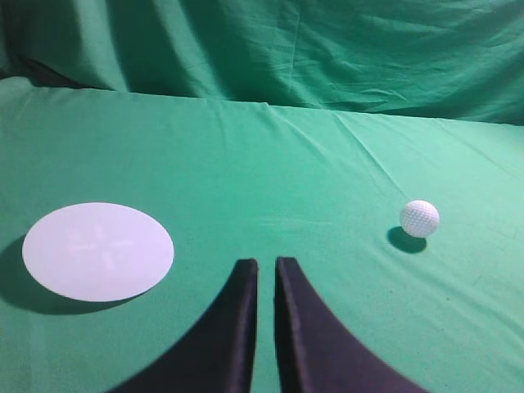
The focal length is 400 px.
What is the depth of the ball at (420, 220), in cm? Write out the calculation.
True size ≈ 4.0 cm
Edge pixels: (420, 200), (420, 237)
Size in pixels = 237 − 200 = 37 px
Depth = focal length × true size / size in pixels = 400 × 4.0 / 37 = 43.2 cm
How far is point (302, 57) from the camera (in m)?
0.73
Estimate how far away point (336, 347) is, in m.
0.07
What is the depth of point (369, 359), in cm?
7.1
